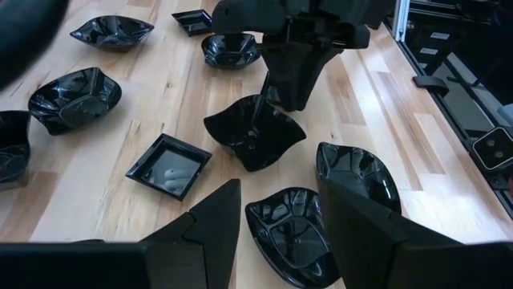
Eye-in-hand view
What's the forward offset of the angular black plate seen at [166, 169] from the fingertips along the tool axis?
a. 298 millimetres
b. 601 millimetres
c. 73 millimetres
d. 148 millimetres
d. 148 millimetres
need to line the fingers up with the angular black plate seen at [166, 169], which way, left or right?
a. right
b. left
b. left
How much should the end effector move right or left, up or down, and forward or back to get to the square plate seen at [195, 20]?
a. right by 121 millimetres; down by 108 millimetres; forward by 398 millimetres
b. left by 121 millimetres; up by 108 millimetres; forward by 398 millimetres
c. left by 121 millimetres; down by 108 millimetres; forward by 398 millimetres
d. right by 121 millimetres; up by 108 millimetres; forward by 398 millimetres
b. left by 121 millimetres; up by 108 millimetres; forward by 398 millimetres
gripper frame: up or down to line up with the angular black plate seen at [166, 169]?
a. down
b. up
a. down
